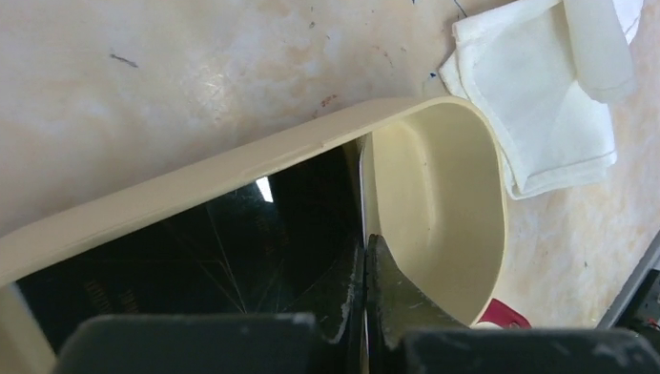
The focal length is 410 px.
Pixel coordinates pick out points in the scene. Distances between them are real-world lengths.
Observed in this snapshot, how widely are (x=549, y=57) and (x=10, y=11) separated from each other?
0.795 feet

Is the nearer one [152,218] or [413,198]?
[152,218]

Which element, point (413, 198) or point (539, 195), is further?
point (539, 195)

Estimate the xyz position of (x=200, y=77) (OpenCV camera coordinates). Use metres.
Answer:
(-0.042, -0.035, 0.138)

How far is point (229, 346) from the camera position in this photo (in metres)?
0.033

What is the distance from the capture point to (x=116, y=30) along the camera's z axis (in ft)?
0.404

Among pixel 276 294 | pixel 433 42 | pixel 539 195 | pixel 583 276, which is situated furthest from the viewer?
pixel 583 276

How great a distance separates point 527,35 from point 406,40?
84 mm

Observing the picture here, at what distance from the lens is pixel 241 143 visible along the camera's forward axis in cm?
14.9

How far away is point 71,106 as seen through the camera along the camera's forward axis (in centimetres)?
12.0

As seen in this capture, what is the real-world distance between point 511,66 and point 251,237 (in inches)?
6.55

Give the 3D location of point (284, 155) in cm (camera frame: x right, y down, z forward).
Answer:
(-1.2, -0.9, 11.7)

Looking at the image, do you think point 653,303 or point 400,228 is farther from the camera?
point 653,303

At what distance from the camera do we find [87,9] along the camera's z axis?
0.119 metres

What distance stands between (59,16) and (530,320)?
0.318 meters

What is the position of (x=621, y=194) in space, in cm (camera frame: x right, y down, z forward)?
(26.9, 0.6, 35.6)

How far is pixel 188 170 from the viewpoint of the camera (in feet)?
0.435

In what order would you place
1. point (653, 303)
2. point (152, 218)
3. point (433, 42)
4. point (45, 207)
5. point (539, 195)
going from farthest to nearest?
point (653, 303), point (539, 195), point (433, 42), point (45, 207), point (152, 218)

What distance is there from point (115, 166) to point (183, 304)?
1.98 inches

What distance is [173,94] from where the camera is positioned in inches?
5.28

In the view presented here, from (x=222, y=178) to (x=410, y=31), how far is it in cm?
11.9

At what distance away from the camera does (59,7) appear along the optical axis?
11.6cm

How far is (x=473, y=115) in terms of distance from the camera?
0.506ft
